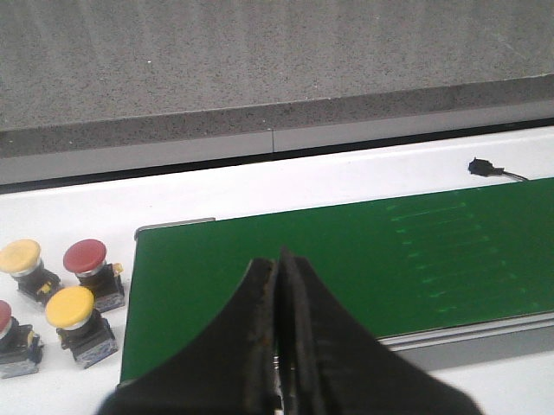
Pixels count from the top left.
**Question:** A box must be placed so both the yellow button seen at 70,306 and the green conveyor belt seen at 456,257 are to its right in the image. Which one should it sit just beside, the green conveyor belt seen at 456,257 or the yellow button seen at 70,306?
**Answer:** the yellow button

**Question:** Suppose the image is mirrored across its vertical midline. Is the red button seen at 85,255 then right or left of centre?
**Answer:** right

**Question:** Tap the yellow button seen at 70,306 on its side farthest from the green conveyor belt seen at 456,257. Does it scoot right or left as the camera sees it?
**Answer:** right

